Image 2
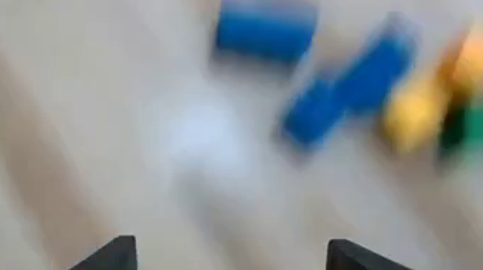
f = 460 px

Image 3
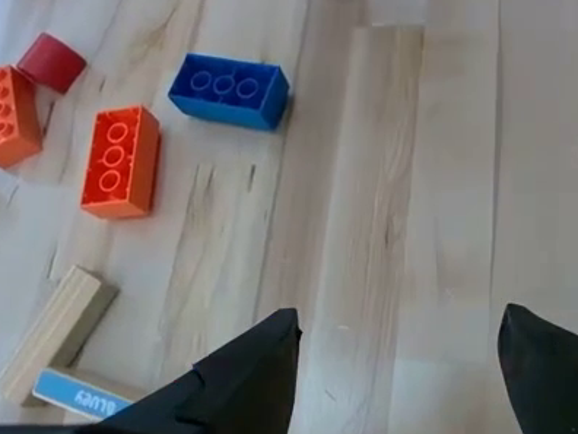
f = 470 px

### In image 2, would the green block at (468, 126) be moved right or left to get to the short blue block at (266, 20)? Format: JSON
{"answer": "left"}

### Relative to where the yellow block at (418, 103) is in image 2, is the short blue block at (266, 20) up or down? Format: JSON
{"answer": "up"}

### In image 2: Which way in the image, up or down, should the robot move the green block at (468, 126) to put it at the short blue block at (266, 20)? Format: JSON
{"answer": "up"}

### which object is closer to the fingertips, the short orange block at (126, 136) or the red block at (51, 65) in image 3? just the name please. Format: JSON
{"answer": "short orange block"}

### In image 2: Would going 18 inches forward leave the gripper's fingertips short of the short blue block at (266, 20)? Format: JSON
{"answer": false}

